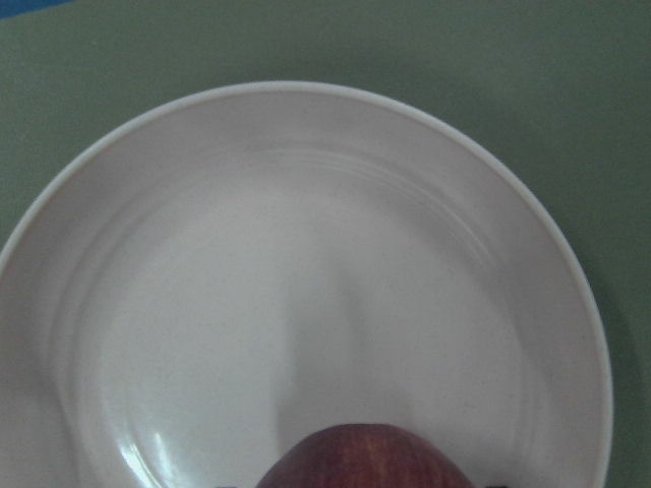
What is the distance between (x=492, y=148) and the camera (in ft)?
0.55

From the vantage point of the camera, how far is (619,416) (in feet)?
0.54

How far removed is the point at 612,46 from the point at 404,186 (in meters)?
0.09

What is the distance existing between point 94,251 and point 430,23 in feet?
0.48

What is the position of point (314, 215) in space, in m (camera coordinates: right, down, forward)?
(-0.004, -0.011, 0.168)

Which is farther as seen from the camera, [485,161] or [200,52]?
[200,52]

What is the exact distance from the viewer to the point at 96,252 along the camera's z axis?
165mm

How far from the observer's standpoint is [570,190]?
0.549 feet

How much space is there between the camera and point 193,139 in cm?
15.7

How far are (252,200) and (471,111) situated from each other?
85mm

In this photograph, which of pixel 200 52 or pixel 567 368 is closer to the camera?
pixel 567 368

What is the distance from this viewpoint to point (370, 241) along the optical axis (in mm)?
166

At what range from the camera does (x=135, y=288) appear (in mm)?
170

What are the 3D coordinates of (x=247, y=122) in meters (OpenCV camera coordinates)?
(-0.026, -0.041, 0.155)

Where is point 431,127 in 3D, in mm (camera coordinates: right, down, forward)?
(33, -36, 145)

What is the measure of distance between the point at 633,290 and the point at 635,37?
90 millimetres

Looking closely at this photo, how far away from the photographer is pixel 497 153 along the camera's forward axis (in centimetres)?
16.9

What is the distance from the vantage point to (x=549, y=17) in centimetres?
16.9

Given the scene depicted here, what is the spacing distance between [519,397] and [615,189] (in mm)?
81

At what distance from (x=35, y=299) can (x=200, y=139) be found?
3.09 inches

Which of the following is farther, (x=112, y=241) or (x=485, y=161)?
(x=112, y=241)
